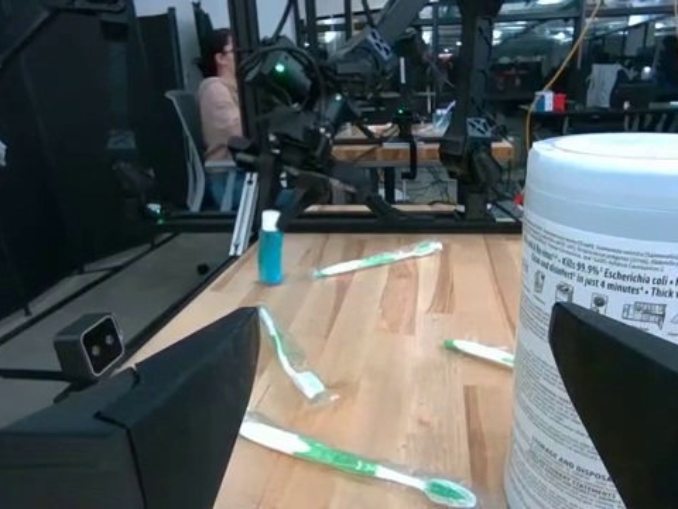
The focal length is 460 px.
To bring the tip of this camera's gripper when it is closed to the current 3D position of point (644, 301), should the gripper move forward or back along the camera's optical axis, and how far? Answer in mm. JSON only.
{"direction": "forward", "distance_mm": 36}

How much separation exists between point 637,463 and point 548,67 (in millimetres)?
4564

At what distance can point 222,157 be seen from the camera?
7.451ft

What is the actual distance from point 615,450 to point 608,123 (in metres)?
4.141

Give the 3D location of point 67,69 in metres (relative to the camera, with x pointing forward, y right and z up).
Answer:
(2.897, -1.645, 1.121)

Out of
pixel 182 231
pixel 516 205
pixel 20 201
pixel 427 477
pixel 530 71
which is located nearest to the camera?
pixel 427 477

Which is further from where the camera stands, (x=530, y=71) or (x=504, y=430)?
(x=530, y=71)

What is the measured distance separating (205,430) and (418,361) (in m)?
0.362

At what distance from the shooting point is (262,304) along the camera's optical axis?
0.558m

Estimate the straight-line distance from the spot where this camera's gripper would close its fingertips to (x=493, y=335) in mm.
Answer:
377

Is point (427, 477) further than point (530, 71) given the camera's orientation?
No

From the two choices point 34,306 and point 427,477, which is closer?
point 427,477

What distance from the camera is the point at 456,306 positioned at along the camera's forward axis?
0.518 meters

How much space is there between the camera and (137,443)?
0.209ft

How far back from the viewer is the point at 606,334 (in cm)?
8.7

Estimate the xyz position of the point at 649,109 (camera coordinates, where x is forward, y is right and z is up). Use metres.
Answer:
(3.401, 2.430, 1.136)

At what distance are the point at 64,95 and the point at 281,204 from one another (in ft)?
9.607

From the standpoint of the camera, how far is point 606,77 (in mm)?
3438

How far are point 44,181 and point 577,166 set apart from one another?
3.227m

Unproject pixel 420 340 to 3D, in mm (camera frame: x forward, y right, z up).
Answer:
(458, 82, -86)

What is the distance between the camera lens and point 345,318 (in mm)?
512

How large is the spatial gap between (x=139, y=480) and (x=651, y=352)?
84mm

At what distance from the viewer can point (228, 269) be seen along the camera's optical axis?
2.223ft

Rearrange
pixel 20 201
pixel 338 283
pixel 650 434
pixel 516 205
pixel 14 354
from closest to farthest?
pixel 650 434
pixel 338 283
pixel 516 205
pixel 14 354
pixel 20 201

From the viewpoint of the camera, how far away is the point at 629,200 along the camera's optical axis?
13.8 centimetres

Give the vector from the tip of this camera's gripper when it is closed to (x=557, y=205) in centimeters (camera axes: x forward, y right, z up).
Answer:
(4.7, 5.8, 3.6)

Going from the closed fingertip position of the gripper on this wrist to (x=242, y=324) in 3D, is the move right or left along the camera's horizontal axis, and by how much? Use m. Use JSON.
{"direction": "left", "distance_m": 0.039}
